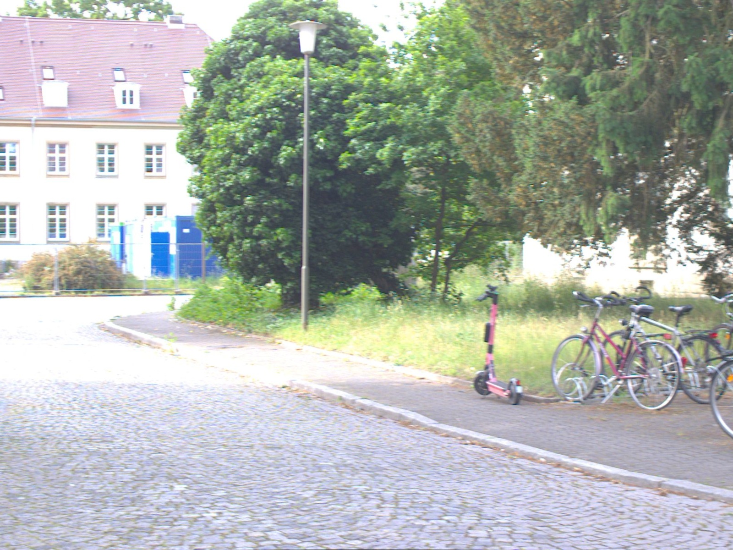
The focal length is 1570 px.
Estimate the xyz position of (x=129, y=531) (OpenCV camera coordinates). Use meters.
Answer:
(-1.30, 1.40, 8.60)

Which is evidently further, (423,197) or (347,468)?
(423,197)

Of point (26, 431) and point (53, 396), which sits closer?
point (26, 431)

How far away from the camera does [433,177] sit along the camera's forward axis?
3237 centimetres

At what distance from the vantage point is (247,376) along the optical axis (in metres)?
21.2

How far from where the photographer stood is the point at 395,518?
9.18 metres

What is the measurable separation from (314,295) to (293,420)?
18072mm

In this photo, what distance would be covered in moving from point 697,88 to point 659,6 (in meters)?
1.72

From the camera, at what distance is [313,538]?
332 inches

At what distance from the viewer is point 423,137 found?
29060 millimetres

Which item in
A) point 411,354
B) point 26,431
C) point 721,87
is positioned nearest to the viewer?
point 26,431

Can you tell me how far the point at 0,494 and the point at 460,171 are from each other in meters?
20.1

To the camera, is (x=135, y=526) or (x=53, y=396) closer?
(x=135, y=526)

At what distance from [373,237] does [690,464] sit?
18.7 meters

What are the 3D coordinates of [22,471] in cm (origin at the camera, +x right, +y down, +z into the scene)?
(-244, 138, 1113)

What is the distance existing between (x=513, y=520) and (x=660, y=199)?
15436 millimetres

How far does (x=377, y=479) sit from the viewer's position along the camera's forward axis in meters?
11.0

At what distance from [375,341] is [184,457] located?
11.9 m

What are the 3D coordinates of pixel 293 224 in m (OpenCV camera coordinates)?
(-1.38, -0.95, 29.85)

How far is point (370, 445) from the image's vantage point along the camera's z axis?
507 inches

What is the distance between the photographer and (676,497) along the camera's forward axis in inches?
415

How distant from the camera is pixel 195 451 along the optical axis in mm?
12278

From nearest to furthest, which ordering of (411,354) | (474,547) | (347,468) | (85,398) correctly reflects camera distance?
(474,547)
(347,468)
(85,398)
(411,354)
